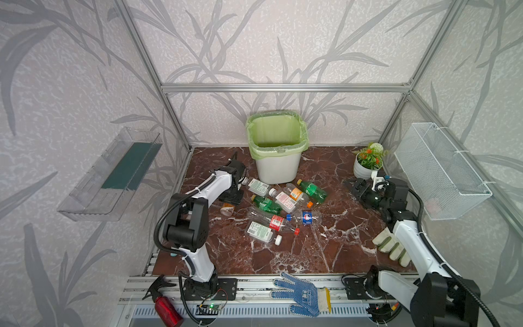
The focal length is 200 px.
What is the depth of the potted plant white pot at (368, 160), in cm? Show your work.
Actual size ≈ 19.4 cm
Endpoints: (354, 173), (383, 147)
Size in pixels = √((383 − 354)² + (173 − 147)²) = 39 px
Distance from the camera = focal length × actual size / size in pixels = 200 × 19.4 / 39 = 99.5 cm
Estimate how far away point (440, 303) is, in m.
0.401
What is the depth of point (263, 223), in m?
0.884
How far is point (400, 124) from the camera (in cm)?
108.5
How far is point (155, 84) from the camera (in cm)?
92.5
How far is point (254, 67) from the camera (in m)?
0.920
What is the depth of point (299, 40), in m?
0.839
